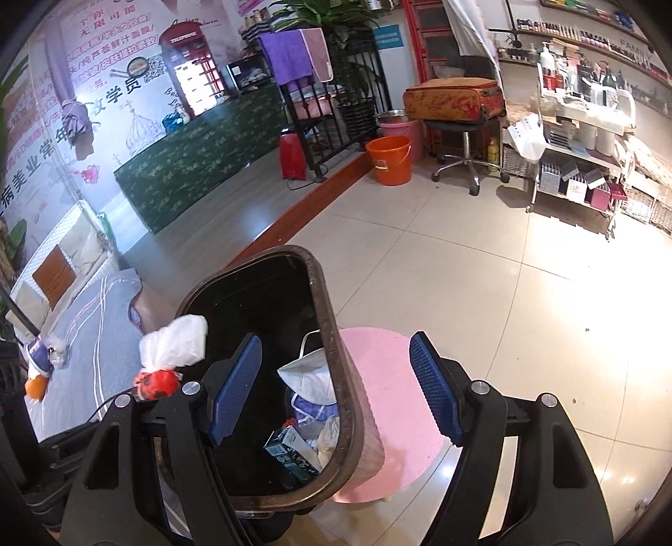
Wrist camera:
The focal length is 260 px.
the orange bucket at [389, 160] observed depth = 140.4 cm.
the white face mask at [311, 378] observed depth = 41.7 cm.
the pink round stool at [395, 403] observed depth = 40.1 cm.
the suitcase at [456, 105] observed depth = 96.8 cm.
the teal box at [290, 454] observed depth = 30.8 cm.
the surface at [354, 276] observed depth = 108.2 cm.
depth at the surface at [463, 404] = 6.8 cm.
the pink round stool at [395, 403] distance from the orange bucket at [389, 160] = 135.4 cm.
